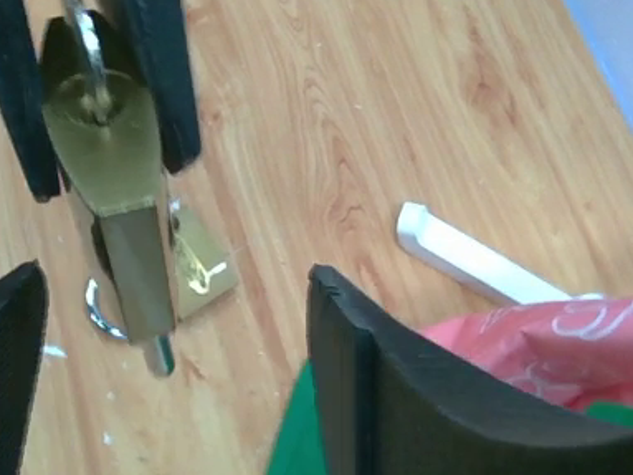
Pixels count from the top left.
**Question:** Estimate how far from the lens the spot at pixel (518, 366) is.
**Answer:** About 0.39 metres.

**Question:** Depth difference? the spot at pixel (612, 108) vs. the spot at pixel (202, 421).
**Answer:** Roughly 0.27 metres.

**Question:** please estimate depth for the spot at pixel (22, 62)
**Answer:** Close to 0.10 metres.

